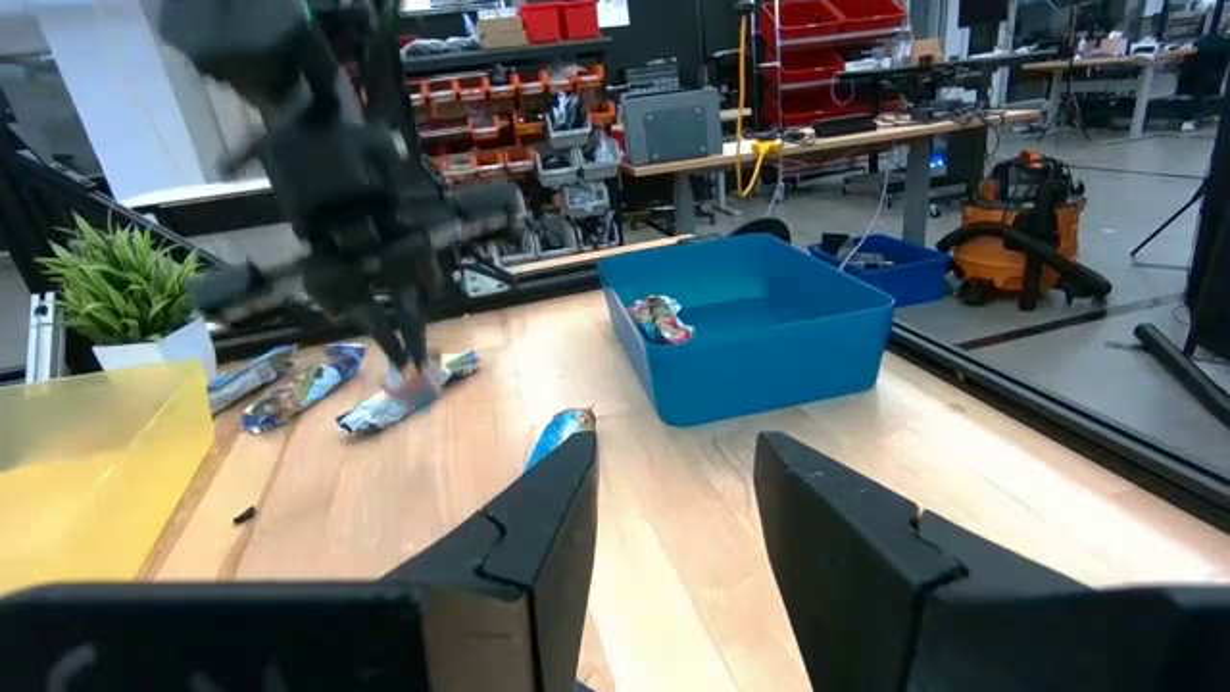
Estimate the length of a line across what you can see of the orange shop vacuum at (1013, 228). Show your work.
True span ~ 55.5 cm
Edge pixels: (995, 165), (1035, 302)
Span in pixels = sqrt((1035 - 995)**2 + (302 - 165)**2) = 143 px
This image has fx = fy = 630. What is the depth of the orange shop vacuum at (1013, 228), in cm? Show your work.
Depth = focal length * true span / span in pixels = 630 * 55.5 / 143 = 244.5 cm
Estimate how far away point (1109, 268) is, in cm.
272.1
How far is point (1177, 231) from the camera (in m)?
3.005
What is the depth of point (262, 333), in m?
0.706
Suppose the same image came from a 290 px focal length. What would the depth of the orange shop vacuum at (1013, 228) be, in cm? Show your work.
Depth = focal length * true span / span in pixels = 290 * 55.5 / 143 = 112.6 cm
